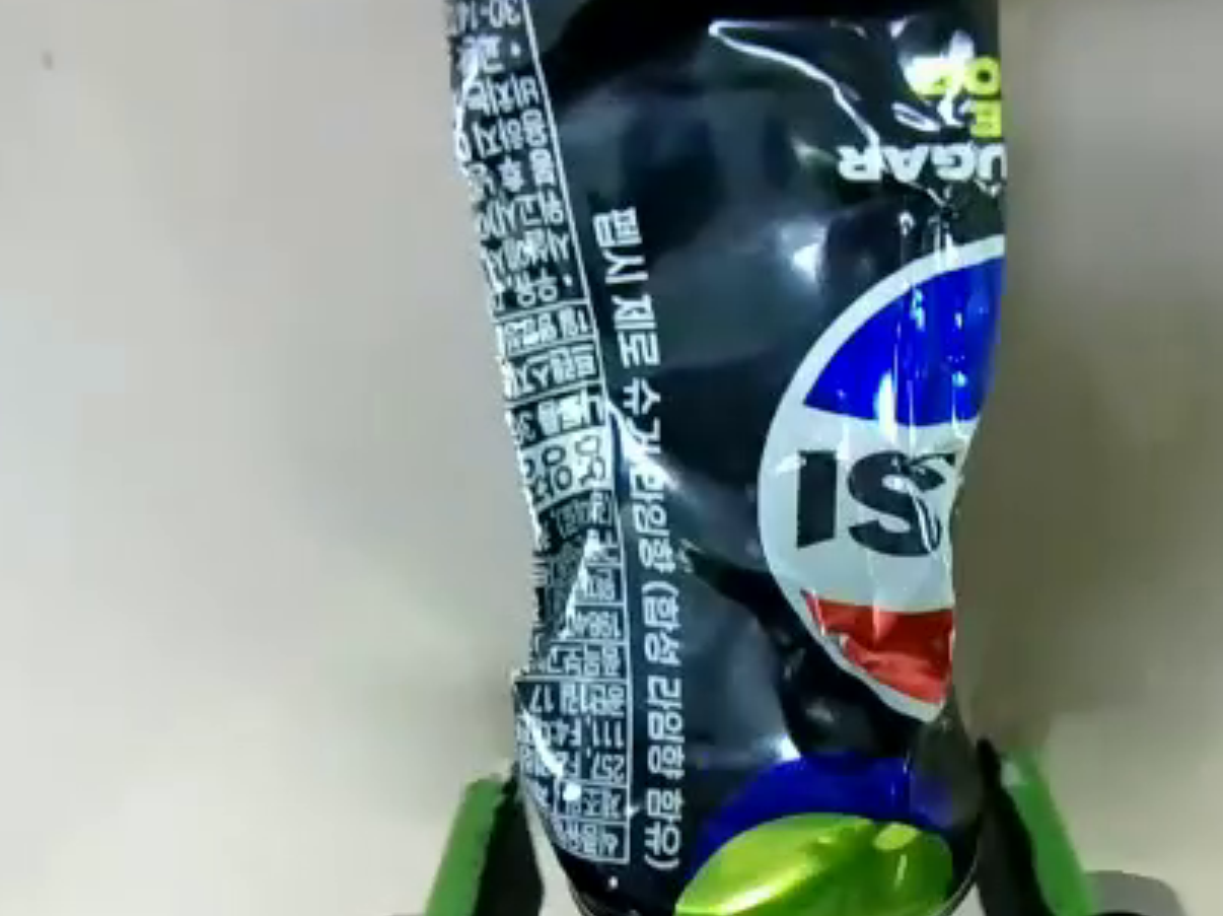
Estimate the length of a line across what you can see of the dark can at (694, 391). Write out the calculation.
Actual size ~ 4.3 cm
Endpoints: (509, 402), (986, 374)
Size in the image = sqrt((986 - 509)**2 + (402 - 374)**2) = 478 px
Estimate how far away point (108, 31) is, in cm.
13.3
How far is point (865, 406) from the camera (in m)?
0.095
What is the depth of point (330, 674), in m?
0.168
